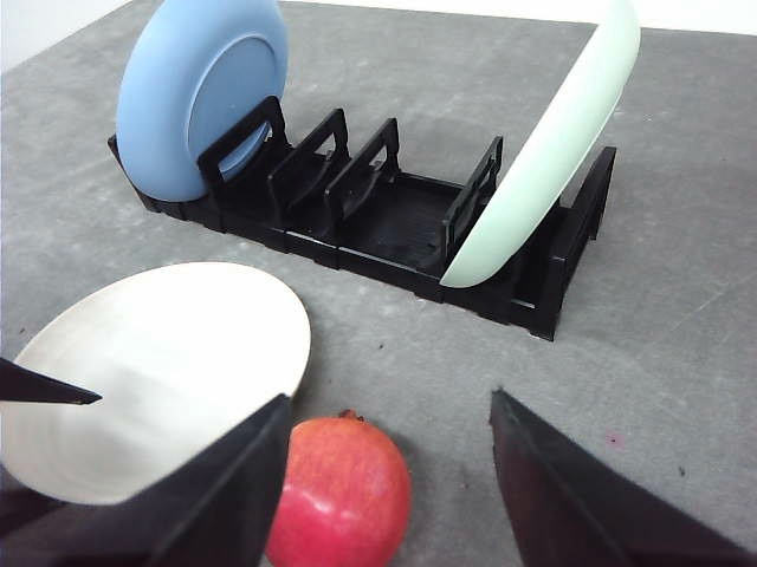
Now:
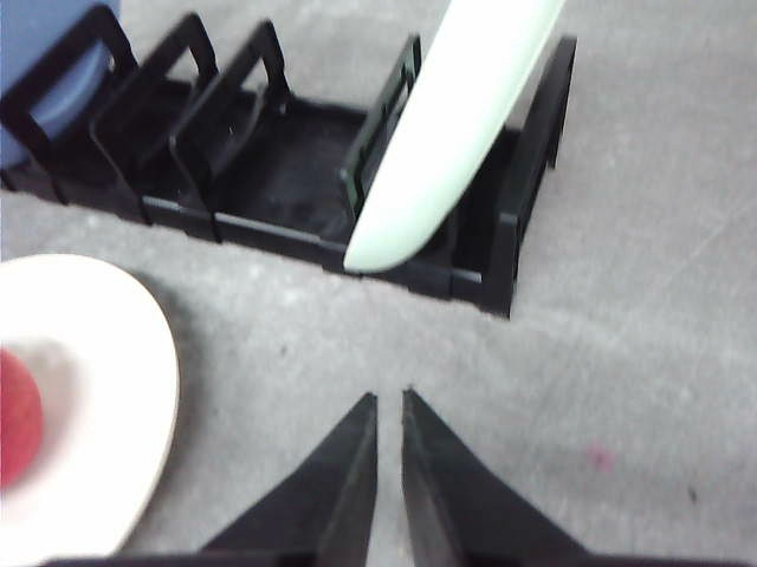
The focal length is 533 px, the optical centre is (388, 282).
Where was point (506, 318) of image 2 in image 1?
[551, 340]
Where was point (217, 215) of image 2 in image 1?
[340, 248]
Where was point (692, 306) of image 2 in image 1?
[693, 345]
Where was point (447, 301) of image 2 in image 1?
[506, 325]
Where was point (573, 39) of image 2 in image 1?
[613, 148]
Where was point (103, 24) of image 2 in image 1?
[271, 109]
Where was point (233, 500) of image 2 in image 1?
hidden
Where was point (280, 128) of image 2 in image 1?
[387, 193]
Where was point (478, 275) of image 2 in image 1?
[531, 305]
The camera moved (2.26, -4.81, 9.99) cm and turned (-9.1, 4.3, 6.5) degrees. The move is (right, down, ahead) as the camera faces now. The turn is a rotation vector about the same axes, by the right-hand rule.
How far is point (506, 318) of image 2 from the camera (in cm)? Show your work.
Same point in image 1: (551, 340)
Lens distortion: small
Without the rotation = (551, 340) rotated by (9.1, -4.3, -6.5) degrees = (509, 239)
Parallax in y = 239 − 318 = -79 px
Pixels from centre = 239 − 282 = -43 px
Depth = (focal length × move down − pixels from centre × move ahead) ÷ parallax = (533 × (-4.81) − (-43) × 9.99) ÷ (-79) = (-2563.73 − (-429.57)) ÷ (-79) = -2134.16 ÷ (-79) = 27.0 cm
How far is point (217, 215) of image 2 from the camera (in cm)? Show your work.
Same point in image 1: (340, 248)
Lens distortion: small
Without the rotation = (340, 248) rotated by (9.1, -4.3, -6.5) degrees = (289, 169)
Parallax in x = 289 − 217 = 72 px
Pixels from centre = 289 − 388 = -99 px
Depth = (focal length × move right − pixels from centre × move ahead) ÷ parallax = (533 × 2.26 − (-99) × 9.99) ÷ 72 = (1204.58 − (-989.01)) ÷ 72 = 2193.59 ÷ 72 = 30.5 cm
